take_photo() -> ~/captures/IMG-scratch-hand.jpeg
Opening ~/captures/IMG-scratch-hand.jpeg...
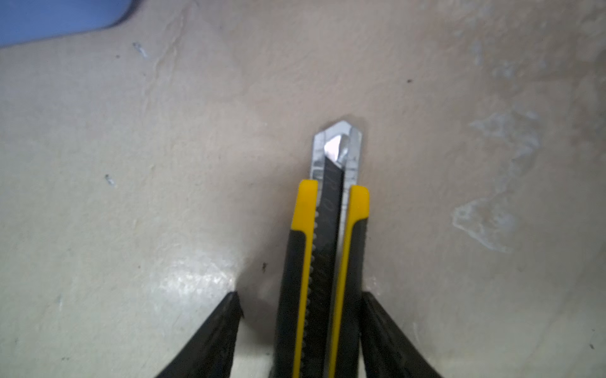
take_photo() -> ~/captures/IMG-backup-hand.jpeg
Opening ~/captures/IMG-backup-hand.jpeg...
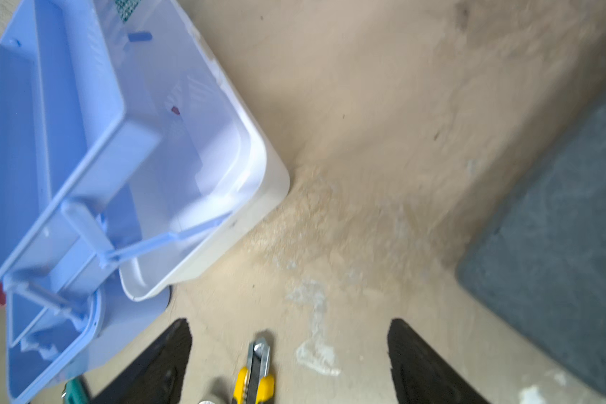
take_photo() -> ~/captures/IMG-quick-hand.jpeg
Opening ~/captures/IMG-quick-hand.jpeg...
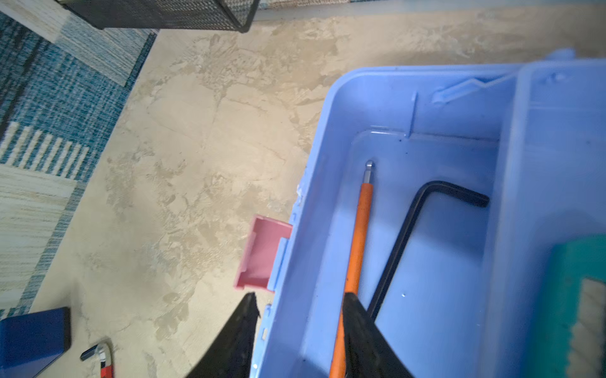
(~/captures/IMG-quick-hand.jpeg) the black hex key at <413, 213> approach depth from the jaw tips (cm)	8
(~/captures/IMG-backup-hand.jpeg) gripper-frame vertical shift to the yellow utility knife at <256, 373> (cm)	down: 10
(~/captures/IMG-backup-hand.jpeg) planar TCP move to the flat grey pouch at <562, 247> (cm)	right: 11; up: 3
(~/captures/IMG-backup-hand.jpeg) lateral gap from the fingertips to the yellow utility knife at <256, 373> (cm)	left: 2
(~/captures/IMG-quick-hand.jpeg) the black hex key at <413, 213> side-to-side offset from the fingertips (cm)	right: 9
